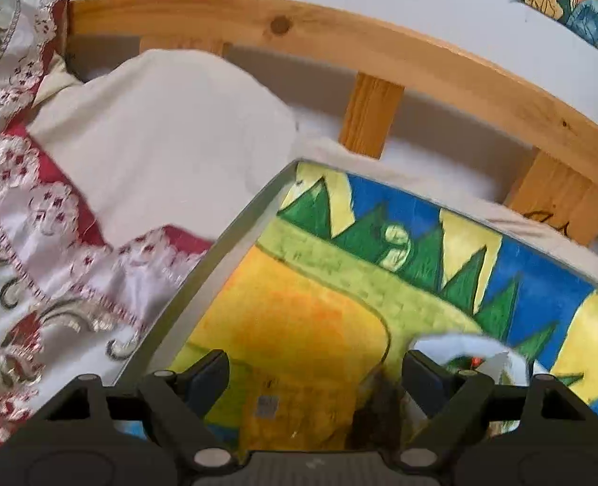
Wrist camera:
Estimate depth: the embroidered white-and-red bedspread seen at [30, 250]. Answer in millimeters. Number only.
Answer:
211
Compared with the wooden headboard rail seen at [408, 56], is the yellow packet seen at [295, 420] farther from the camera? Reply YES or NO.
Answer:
NO
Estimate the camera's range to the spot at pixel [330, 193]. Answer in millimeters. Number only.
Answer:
273
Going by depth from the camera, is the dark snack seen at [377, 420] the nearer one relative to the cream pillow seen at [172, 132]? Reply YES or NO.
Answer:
YES
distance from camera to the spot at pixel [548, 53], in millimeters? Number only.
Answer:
263
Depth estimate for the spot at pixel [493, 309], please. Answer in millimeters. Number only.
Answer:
224
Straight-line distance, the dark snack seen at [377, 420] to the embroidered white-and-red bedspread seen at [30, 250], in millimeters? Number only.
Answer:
271
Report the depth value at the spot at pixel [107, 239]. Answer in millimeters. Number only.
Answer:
263
